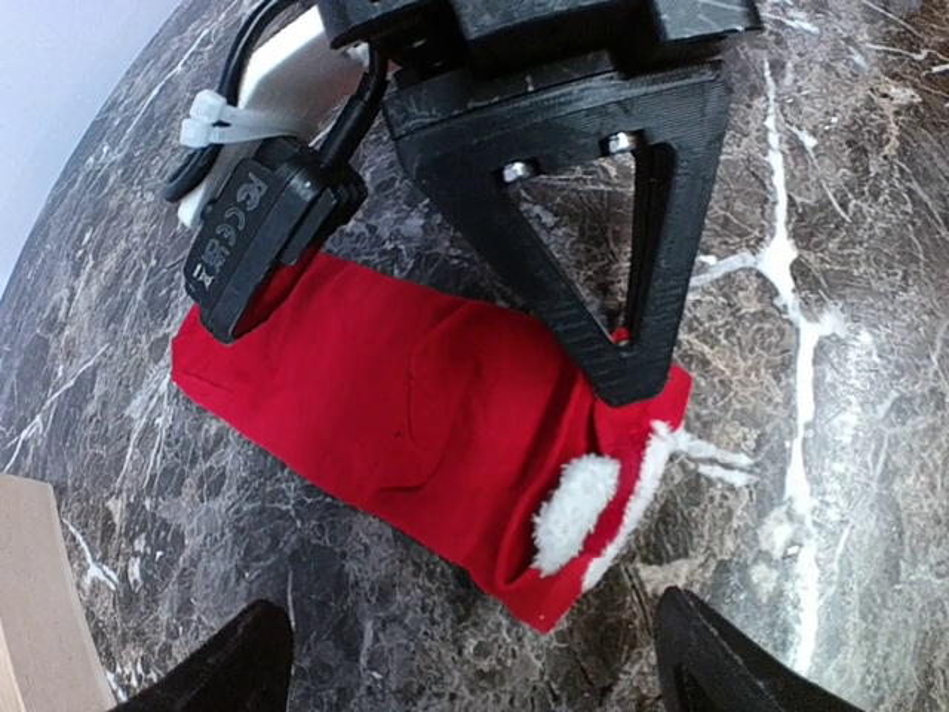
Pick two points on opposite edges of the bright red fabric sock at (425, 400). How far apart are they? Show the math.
True span: about 8.0 cm
Edge pixels: (355, 507), (488, 305)
Apparent span = sqrt((488 - 355)^2 + (507 - 305)^2) = 242 px
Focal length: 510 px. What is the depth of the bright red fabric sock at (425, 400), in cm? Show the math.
Distance = focal length * true span / apparent span = 510 * 8.0 / 242 = 16.9 cm
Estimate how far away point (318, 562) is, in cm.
16.2
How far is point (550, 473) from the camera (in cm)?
13.9
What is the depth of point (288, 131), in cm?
11.1
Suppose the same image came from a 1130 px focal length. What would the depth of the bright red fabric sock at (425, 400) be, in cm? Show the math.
Distance = focal length * true span / apparent span = 1130 * 8.0 / 242 = 37.4 cm
